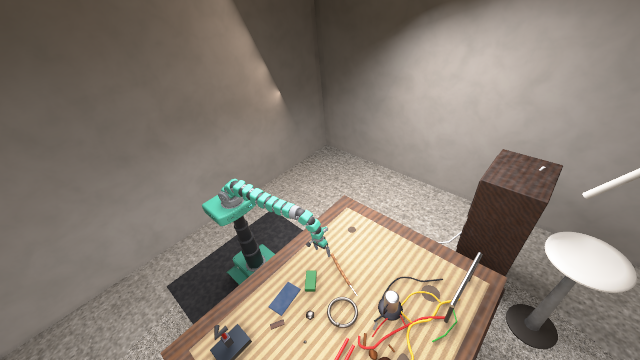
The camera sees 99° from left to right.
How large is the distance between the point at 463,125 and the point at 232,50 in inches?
105.36

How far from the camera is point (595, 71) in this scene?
2133 mm

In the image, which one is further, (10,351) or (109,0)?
(10,351)

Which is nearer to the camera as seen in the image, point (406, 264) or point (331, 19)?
point (406, 264)

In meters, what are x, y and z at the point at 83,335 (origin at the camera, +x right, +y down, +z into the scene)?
(-2.215, 1.457, 2.561)

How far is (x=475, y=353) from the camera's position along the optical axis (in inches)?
64.06

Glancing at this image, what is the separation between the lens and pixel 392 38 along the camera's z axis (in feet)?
10.126

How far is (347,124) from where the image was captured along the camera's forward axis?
425.7 cm

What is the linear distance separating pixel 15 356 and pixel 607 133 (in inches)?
216.69

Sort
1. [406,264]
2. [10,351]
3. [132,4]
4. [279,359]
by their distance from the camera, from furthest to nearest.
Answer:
[10,351], [132,4], [406,264], [279,359]

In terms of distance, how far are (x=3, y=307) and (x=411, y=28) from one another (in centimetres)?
459.1

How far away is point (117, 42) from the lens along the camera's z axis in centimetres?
224.7

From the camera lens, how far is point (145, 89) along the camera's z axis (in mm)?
2515

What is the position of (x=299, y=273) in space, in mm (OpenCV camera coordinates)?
(-153, 698, 2040)

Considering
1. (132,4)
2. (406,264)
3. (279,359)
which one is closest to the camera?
(279,359)

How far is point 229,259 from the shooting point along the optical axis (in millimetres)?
3080

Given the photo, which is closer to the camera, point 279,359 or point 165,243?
point 279,359

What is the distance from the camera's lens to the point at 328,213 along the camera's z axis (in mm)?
2516

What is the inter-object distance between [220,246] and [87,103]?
1.885 m

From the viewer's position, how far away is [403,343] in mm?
1612

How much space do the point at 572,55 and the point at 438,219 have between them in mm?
1925

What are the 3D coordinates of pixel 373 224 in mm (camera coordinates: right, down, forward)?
(460, 382, 2349)

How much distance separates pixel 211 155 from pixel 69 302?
1.996 m
